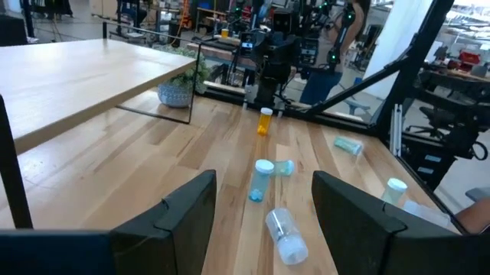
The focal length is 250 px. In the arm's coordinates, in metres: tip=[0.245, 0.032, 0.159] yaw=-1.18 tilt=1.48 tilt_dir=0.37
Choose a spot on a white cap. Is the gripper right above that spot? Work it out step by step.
White cap: pixel (264, 166)
Where the gripper would land: below the picture
Gap right in the picture ≈ 0.038 m
Gap up in the picture ≈ 0.210 m
Picture right, in the arm's axes = (cos(yaw), sin(yaw)) = (cos(-1.18), sin(-1.18)) = (0.381, -0.925)
Picture up, in the arm's axes = (-sin(yaw), cos(yaw)) = (0.925, 0.381)
Move = gap right · picture right + gap up · picture up = 0.038 · (0.381, -0.925) + 0.210 · (0.925, 0.381) = (0.209, 0.045) m
Target = tip + move = (0.245, 0.032) + (0.209, 0.045) = (0.454, 0.077) m
Length of the move = √(0.209² + 0.045²) = 0.214 m
Lined up (within 0.02 m)? 0.214 ≥ 0.02, so no
